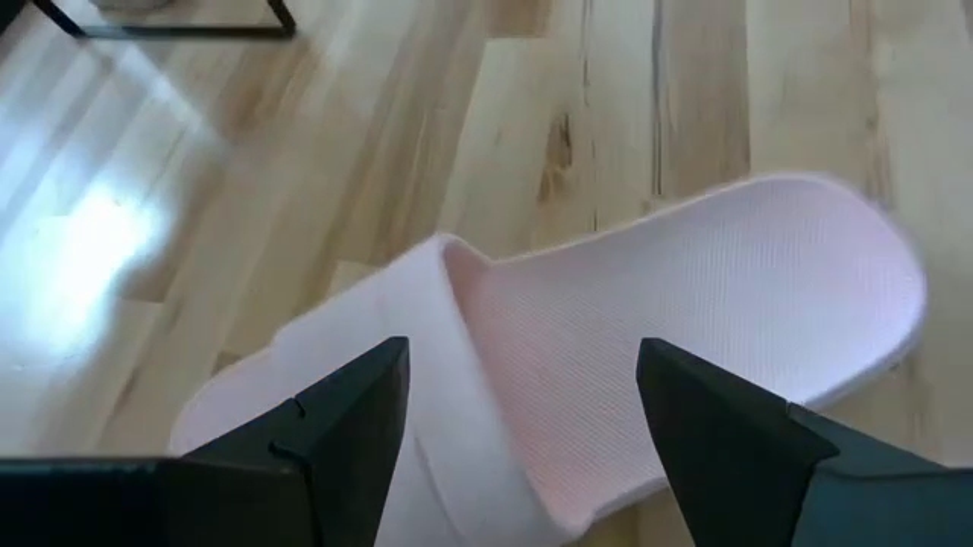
(1) Is the pink slide positioned to the left or right of the gripper in this frame? Reply in plain English.
Solution: In the photo, the pink slide is found to the right of the gripper.
(2) How much should the hand move up or down, in its own frame, to line up with the pink slide? In cm, please. Reply in plain English.
Solution: The vertical component of the pink slide's offset from the gripper axis, in the wrist image, is 0.4 centimetres up.
